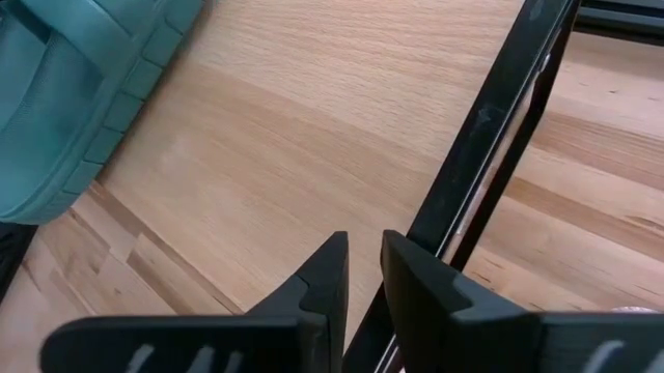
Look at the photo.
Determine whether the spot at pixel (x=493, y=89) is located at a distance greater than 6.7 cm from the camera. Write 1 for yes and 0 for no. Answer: 1
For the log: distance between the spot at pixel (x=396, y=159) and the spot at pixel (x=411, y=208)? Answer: ~2.3 cm
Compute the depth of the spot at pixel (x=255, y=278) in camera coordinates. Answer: ~17.1 cm
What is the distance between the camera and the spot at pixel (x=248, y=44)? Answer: ~20.6 cm
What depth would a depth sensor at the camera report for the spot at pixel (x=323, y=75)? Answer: ~17.8 cm
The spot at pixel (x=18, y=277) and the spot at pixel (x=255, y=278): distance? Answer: ~59.9 cm
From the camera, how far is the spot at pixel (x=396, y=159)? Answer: ~15.2 cm
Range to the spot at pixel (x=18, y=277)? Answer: ~53.4 cm
